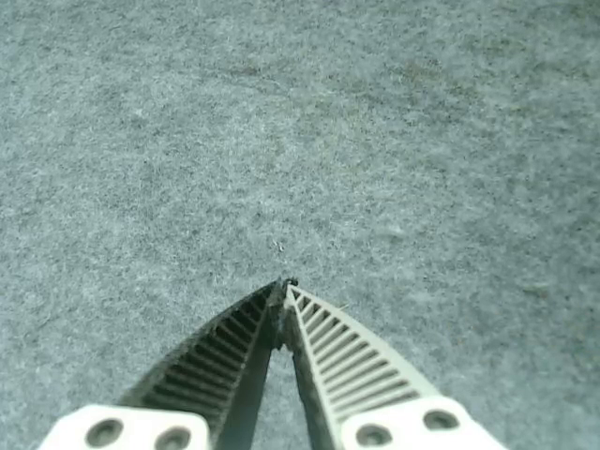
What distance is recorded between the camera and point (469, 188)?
0.164 metres

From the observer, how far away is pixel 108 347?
0.164 m

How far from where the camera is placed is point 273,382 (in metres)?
0.148

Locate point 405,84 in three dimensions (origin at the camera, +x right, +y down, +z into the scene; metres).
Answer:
(0.046, -0.061, 0.186)

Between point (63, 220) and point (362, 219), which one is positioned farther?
point (63, 220)

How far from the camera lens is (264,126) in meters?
0.190

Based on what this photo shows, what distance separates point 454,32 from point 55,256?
20.1 centimetres

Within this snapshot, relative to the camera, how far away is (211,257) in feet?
0.560

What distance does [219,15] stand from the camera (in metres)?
0.219

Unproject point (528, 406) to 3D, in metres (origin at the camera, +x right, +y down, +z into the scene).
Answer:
(0.073, 0.058, 0.136)

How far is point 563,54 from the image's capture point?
0.179 m

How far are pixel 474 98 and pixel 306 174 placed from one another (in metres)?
0.078

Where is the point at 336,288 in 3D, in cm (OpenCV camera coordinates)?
(1.4, 2.4, 15.8)

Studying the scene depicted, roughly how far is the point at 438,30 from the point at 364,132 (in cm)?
6.2

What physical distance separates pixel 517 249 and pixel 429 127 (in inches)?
2.35

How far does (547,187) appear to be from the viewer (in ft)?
0.525

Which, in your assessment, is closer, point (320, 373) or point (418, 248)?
point (320, 373)

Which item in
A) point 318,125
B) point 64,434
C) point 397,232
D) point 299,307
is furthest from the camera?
point 318,125

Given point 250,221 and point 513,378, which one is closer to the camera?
point 513,378

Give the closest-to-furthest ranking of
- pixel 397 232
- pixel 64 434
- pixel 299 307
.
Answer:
pixel 64 434 < pixel 299 307 < pixel 397 232

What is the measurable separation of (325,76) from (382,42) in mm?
31

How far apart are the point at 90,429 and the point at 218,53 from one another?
0.183 meters

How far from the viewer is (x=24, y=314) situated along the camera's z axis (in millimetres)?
174
